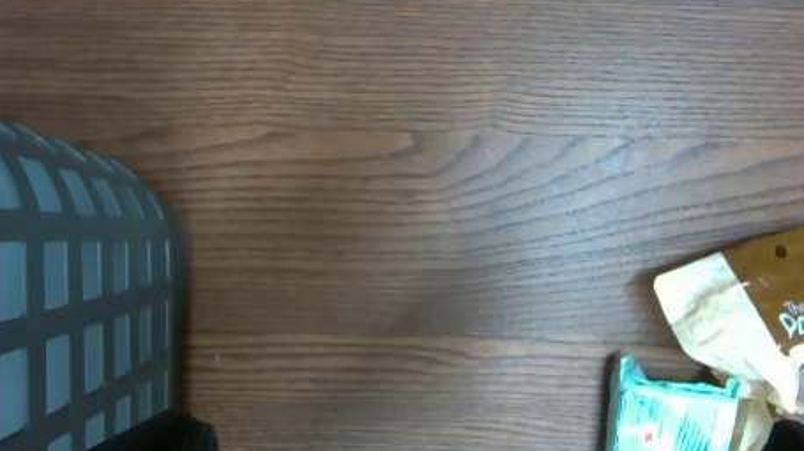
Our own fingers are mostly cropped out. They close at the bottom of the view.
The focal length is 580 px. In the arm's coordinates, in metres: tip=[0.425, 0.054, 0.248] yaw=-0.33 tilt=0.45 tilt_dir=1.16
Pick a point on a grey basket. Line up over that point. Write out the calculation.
Grey basket: at (48, 241)
Spot straight below the gripper: (462, 295)
Gap right in the picture ≈ -0.145 m
Gap up in the picture ≈ 0.032 m
Picture right, in the arm's axes = (cos(yaw), sin(yaw)) = (cos(-0.33), sin(-0.33)) = (0.946, -0.324)
Picture up, in the arm's axes = (-sin(yaw), cos(yaw)) = (0.324, 0.946)
Move = gap right × picture right + gap up × picture up = -0.145 × (0.946, -0.324) + 0.032 × (0.324, 0.946) = (-0.127, 0.077) m
New position = tip + move = (0.425, 0.054) + (-0.127, 0.077) = (0.298, 0.131) m
Distance to move = √((-0.127)² + 0.077²) = 0.149 m
Lined up already (within 0.02 m)? 0.149 ≥ 0.02, so no
